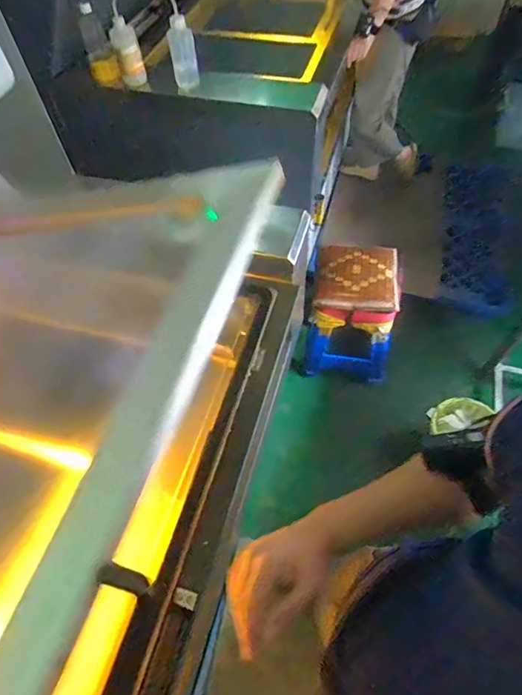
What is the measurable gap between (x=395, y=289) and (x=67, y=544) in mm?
1443

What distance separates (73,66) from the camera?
1354 millimetres

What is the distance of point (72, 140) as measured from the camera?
59.21 inches

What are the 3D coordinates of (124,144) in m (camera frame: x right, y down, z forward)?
(-0.479, -0.718, 1.517)

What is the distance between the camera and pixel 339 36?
1.870 meters

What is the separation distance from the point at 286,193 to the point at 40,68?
867 mm

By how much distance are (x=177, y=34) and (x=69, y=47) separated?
352 millimetres

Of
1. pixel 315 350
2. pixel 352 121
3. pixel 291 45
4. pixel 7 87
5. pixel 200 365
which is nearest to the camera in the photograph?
pixel 200 365

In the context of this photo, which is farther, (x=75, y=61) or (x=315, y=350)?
(x=315, y=350)

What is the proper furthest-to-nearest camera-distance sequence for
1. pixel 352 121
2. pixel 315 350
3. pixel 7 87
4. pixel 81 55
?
pixel 352 121 > pixel 315 350 > pixel 81 55 > pixel 7 87

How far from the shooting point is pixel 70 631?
0.340 metres

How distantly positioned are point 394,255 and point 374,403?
2.265 ft

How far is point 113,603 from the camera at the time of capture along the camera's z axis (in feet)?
1.130

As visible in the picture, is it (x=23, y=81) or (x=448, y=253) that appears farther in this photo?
(x=448, y=253)

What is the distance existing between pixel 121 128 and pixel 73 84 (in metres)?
0.177

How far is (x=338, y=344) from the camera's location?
71.08 inches

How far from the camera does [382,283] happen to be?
61.96 inches

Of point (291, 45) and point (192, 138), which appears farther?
point (291, 45)

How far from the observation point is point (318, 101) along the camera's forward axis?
1296 mm

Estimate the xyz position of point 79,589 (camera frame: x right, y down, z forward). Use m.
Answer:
(-0.156, 0.210, 0.359)

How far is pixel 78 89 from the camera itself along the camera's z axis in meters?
1.403

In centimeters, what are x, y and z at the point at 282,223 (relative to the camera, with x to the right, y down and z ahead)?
(5.6, -31.7, 108.5)

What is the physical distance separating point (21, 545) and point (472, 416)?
1539 mm
